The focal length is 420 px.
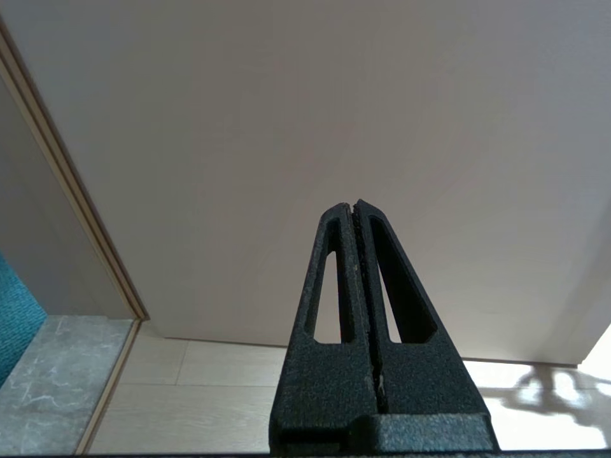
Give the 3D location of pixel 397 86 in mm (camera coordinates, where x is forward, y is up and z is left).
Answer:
(536, 185, -119)

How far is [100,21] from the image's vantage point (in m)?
0.53

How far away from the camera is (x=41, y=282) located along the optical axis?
0.96 metres

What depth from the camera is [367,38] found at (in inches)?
19.82

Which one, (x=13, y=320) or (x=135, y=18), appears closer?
(x=135, y=18)

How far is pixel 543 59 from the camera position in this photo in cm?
49.2

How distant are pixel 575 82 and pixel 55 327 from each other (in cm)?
115.6

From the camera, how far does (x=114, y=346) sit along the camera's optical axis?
0.97 metres

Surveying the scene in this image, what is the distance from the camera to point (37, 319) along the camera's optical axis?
3.485ft

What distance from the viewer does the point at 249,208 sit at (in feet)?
2.29

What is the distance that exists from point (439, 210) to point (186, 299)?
0.55 metres

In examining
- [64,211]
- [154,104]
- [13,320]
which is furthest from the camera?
[13,320]

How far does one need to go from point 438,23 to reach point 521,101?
0.15m

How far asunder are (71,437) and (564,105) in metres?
1.02

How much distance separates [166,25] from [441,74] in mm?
351

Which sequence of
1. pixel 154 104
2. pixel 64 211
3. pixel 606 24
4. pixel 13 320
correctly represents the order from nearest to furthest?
pixel 606 24 < pixel 154 104 < pixel 64 211 < pixel 13 320

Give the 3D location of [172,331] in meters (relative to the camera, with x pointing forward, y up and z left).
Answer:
(0.971, -0.241, 0.311)

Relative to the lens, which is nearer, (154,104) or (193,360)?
(154,104)

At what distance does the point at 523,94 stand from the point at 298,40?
0.29 metres

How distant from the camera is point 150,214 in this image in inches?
29.13

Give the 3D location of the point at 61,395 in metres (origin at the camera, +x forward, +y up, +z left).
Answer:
(0.881, -0.356, 0.520)

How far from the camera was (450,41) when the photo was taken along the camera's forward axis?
493mm

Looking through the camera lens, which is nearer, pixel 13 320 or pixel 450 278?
pixel 450 278
